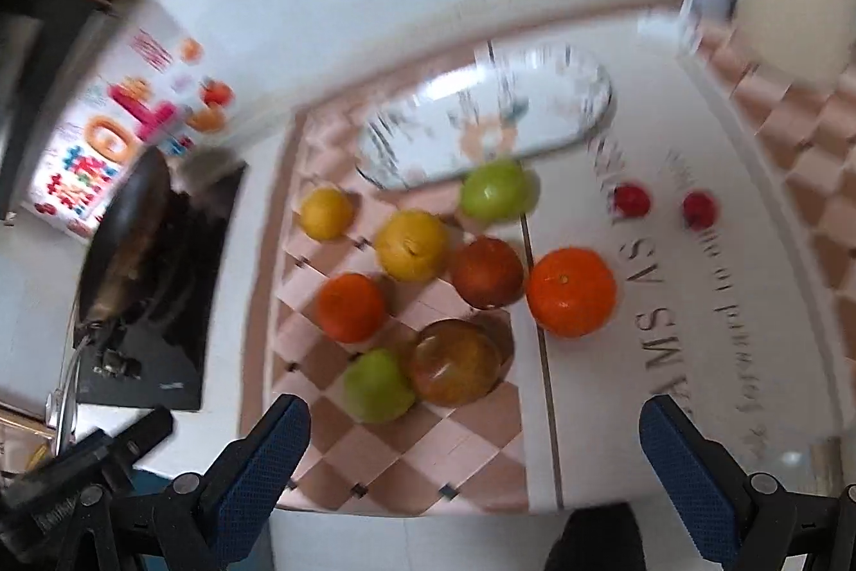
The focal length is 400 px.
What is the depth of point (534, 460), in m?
0.257
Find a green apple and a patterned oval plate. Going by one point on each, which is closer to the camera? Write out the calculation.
Green apple: pixel (378, 386), depth: about 26.6 cm
Patterned oval plate: pixel (484, 131), depth: about 37.7 cm
Compare the depths: 26.6 < 37.7
Closer to the camera: green apple
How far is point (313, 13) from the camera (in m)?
0.412
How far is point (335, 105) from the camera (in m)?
0.509
